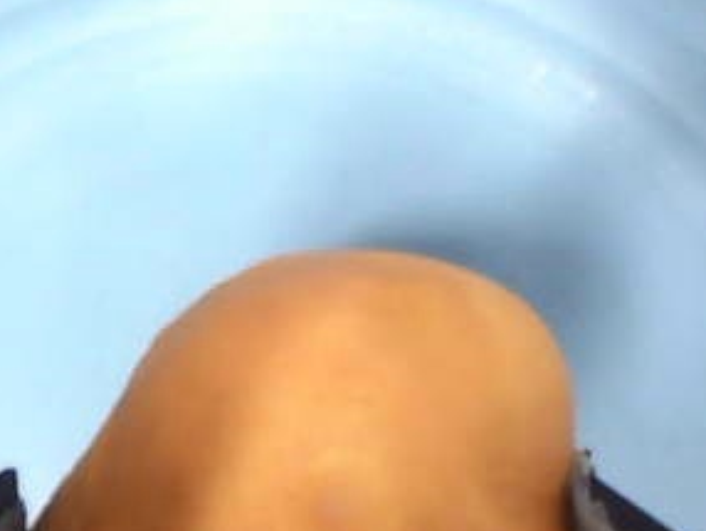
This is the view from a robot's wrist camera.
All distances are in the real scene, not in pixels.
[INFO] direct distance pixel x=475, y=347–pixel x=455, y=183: 2 inches.
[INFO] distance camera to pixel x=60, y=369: 7 inches.
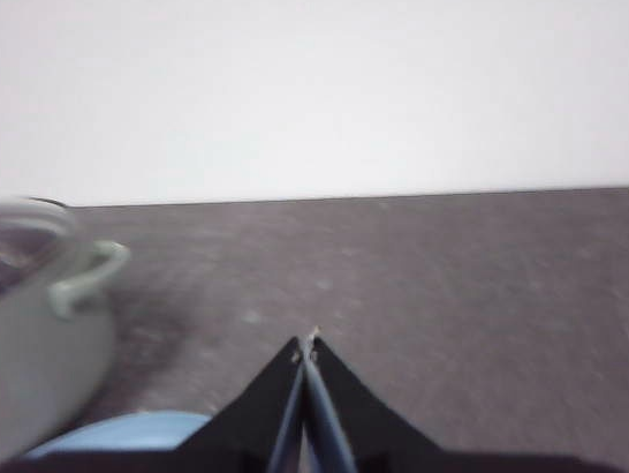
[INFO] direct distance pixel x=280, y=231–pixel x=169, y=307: 8 inches.
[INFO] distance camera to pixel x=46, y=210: 17 inches.
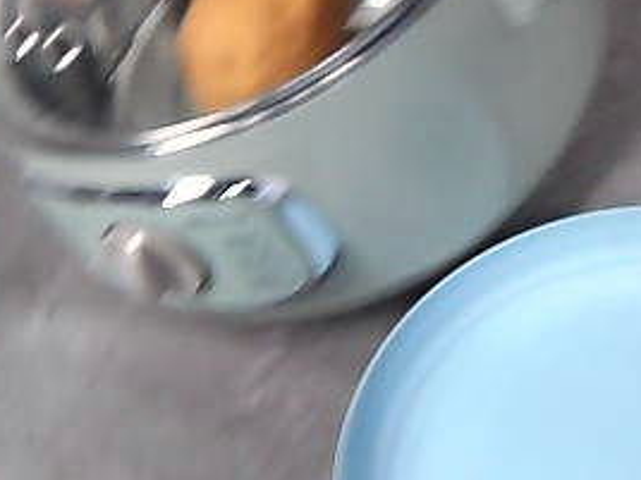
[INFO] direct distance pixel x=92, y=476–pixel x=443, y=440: 6 inches.
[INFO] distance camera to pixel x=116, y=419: 19 inches.
